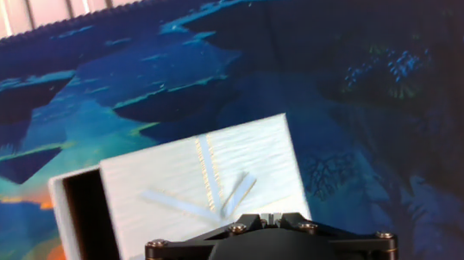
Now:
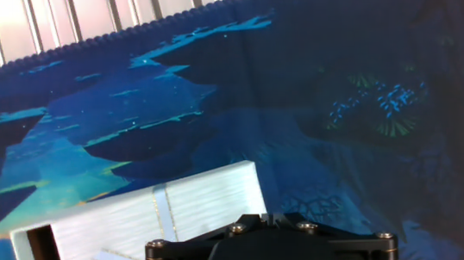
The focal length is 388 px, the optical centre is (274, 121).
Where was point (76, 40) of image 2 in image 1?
[106, 7]
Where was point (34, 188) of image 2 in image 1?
[60, 149]
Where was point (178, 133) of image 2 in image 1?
[204, 95]
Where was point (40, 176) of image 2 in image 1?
[67, 137]
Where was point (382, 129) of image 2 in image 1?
[392, 92]
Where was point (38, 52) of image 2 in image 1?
[68, 17]
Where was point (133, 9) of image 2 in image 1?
out of view
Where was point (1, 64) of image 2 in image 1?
[30, 28]
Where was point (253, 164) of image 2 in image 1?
[283, 115]
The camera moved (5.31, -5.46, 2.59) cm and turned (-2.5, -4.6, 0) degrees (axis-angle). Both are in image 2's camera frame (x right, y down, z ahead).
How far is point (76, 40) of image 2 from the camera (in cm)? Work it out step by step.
Match in image 1: (106, 7)
Lens distortion: small
With the camera's turn undone = (106, 7) rotated by (2.5, 4.6, 0) degrees = (140, -8)
Parallax in x = 140 - 76 = 64 px
Pixels from centre = 140 - 274 = -134 px
Depth = (focal length * move right - pixels from centre * move ahead) / parallax = (388 * 5.31 - (-134) * 2.59) / 64 = (2060.28 - (-347.06)) / 64 = 2407.34 / 64 = 37.6 cm
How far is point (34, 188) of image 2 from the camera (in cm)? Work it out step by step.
Match in image 1: (60, 149)
Lens distortion: small
With the camera's turn undone = (60, 149) rotated by (2.5, 4.6, 0) degrees = (99, 131)
Parallax in x = 99 - 34 = 65 px
Pixels from centre = 99 - 274 = -175 px
Depth = (focal length * move right - pixels from centre * move ahead) / parallax = (388 * 5.31 - (-175) * 2.59) / 65 = (2060.28 - (-453.25)) / 65 = 2513.53 / 65 = 38.7 cm
